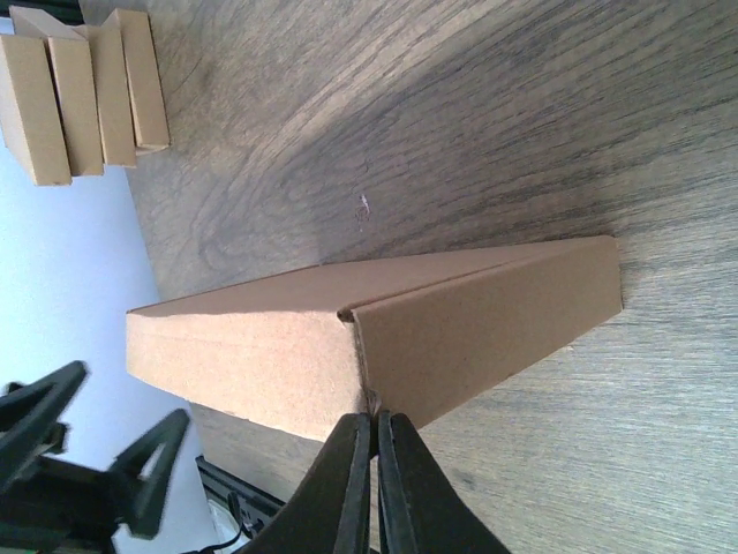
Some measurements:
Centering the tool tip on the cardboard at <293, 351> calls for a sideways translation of 2.0cm left.
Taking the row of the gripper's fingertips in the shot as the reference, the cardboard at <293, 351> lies above it.
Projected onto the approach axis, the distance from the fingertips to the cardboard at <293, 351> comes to 2.0cm.
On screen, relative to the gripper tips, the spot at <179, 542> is lower.
